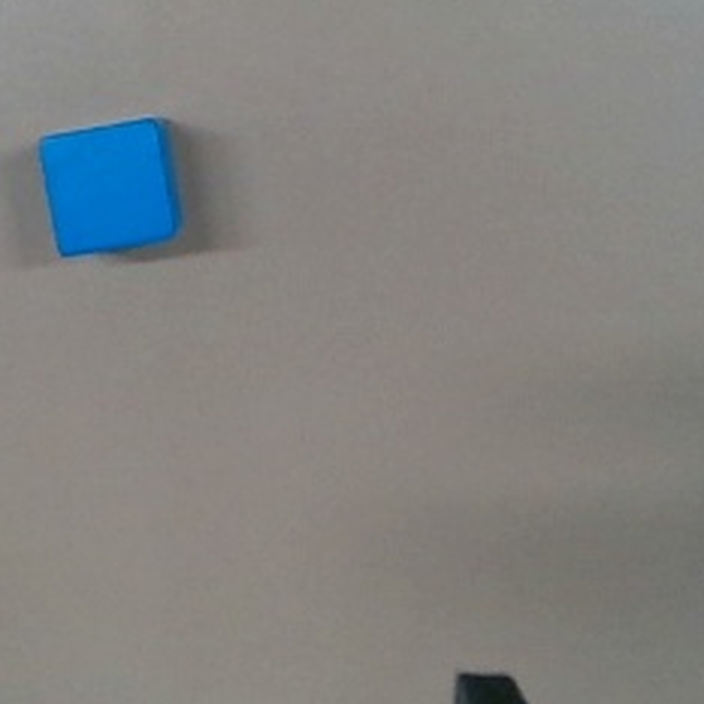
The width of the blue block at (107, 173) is 5.0 centimetres.
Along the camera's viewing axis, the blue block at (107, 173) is 47.2 centimetres out.
